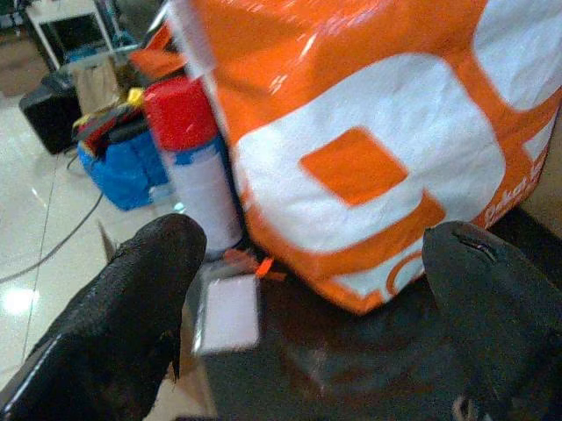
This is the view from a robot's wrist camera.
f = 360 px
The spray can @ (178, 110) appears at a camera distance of 313 millimetres.
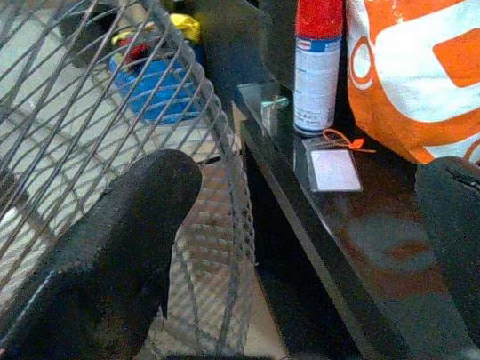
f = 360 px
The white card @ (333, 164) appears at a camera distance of 463 millimetres.
